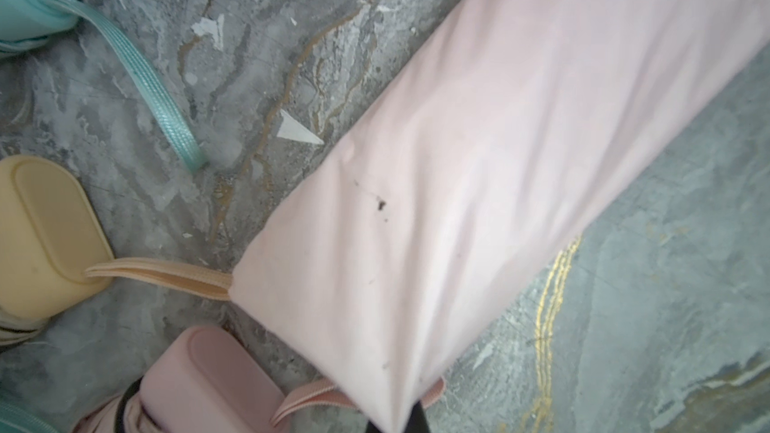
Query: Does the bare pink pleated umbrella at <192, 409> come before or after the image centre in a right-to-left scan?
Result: after
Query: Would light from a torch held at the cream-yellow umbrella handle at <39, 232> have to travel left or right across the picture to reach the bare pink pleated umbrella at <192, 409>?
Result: right
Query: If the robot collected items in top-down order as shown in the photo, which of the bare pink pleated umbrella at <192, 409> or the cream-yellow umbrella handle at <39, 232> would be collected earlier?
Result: the cream-yellow umbrella handle
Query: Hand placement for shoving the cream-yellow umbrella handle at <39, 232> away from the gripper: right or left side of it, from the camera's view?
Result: right
